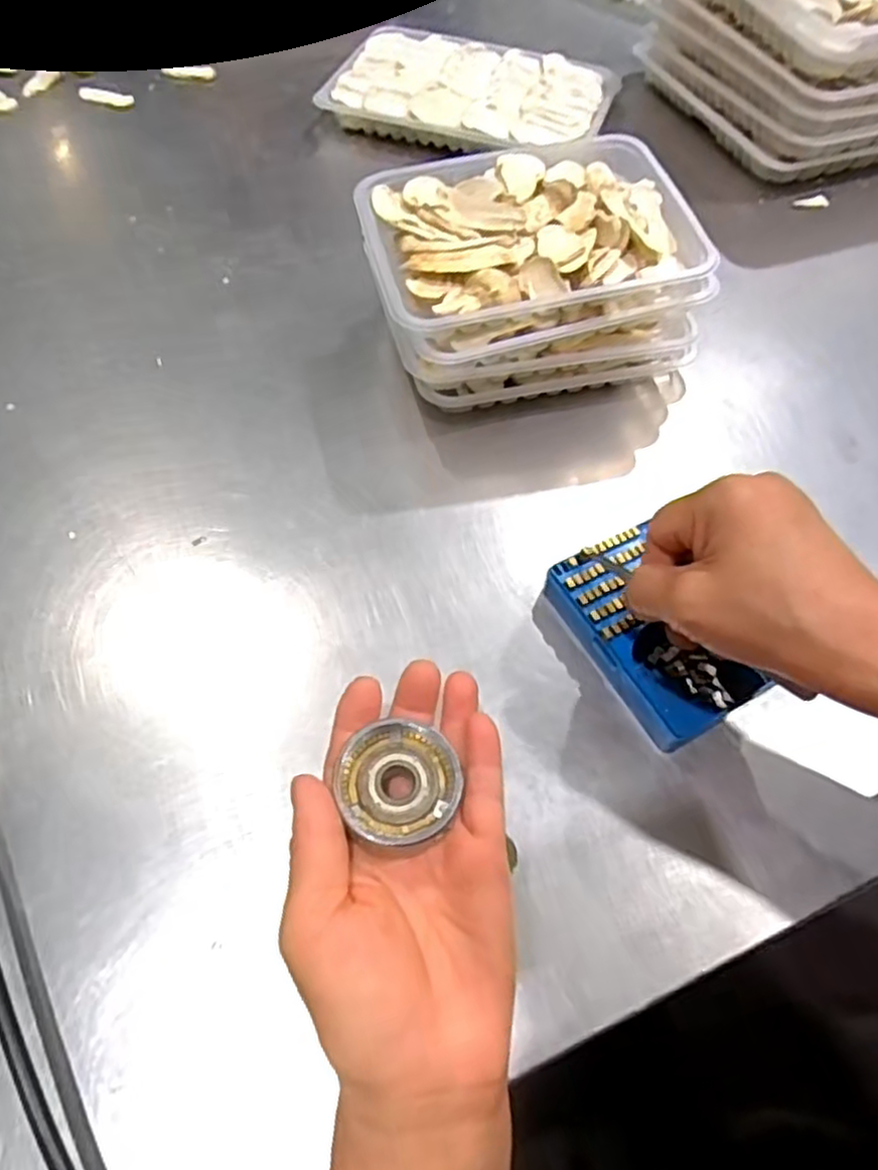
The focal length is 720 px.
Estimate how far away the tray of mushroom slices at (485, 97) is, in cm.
62.5
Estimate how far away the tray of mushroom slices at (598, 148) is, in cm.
42.0
